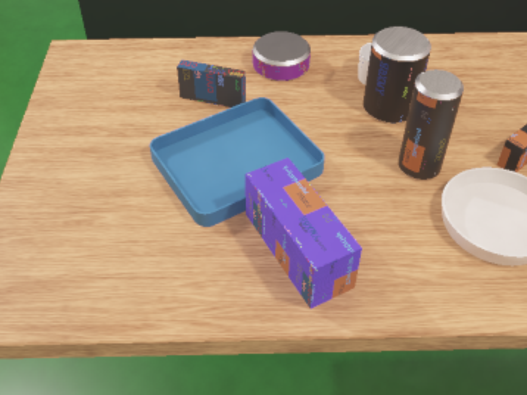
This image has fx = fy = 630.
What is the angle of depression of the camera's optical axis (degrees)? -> 48
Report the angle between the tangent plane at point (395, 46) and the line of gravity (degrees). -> 89
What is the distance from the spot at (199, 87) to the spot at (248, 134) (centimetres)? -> 10.1
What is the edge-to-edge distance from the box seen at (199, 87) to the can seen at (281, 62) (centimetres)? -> 5.8
